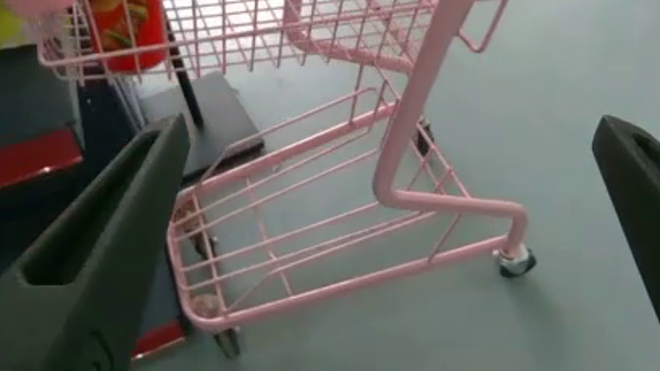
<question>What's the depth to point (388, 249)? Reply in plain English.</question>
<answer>The z-distance from the camera to point (388, 249) is 41.1 inches.</answer>
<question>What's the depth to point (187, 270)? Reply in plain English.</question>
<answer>The z-distance from the camera to point (187, 270) is 36.2 inches.</answer>
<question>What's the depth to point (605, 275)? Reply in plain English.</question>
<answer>The z-distance from the camera to point (605, 275) is 40.3 inches.</answer>
